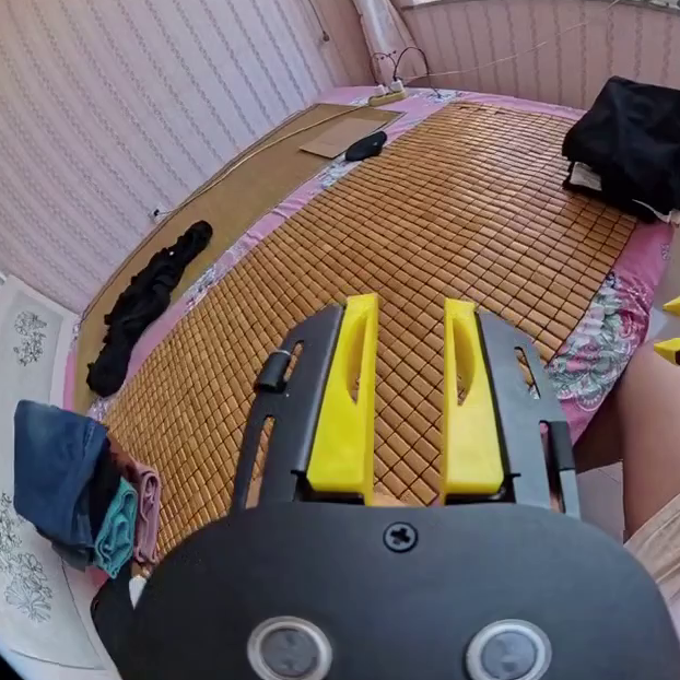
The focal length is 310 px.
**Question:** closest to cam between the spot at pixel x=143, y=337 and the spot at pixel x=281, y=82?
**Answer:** The spot at pixel x=143, y=337, I think.

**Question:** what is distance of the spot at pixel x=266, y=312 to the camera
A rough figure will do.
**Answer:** Around 84 cm.

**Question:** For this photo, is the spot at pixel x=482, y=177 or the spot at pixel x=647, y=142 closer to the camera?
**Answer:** The spot at pixel x=647, y=142 is closest.

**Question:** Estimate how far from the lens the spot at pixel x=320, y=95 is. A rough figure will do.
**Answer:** 176 cm or so.

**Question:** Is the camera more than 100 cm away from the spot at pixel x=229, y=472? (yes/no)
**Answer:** No

